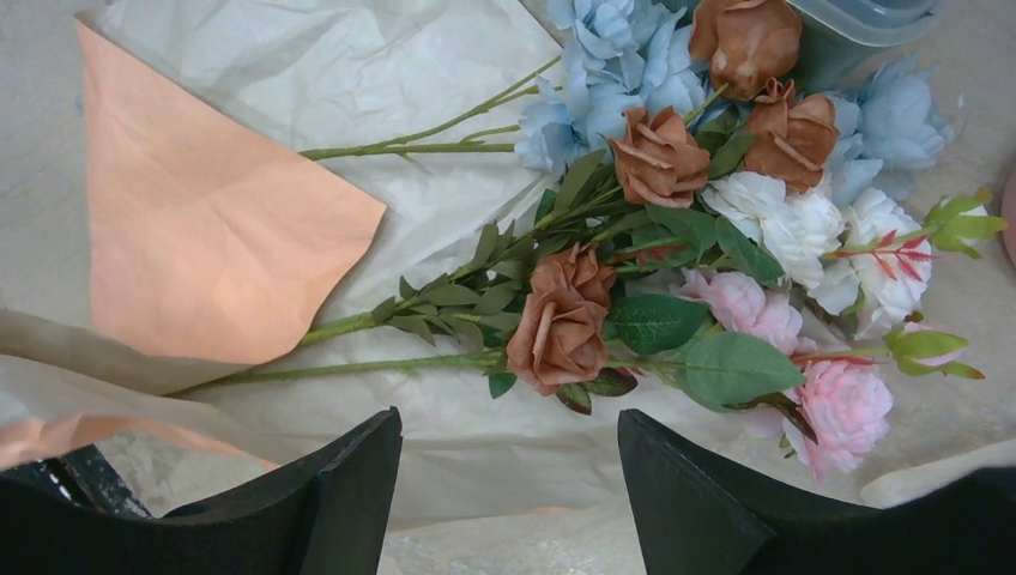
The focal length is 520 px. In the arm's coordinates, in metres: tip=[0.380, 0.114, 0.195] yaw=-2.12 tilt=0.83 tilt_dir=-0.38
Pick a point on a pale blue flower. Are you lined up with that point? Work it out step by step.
Pale blue flower: at (905, 128)
Spot straight below the gripper: (547, 387)
Error right in the picture ≈ 0.180 m
Error up in the picture ≈ 0.127 m
Picture right, in the arm's axes = (cos(yaw), sin(yaw)) = (cos(-2.12), sin(-2.12)) = (-0.522, -0.853)
Picture up, in the arm's axes = (-sin(yaw), cos(yaw)) = (0.853, -0.522)
Move = error right · picture right + error up · picture up = 0.180 · (-0.522, -0.853) + 0.127 · (0.853, -0.522) = (0.014, -0.220) m
Goal = tip + move = (0.380, 0.114) + (0.014, -0.220) = (0.394, -0.106) m
Length of the move = √(0.014² + (-0.220)²) = 0.220 m
Lined up (within 0.02 m)? 0.220 ≥ 0.02, so no
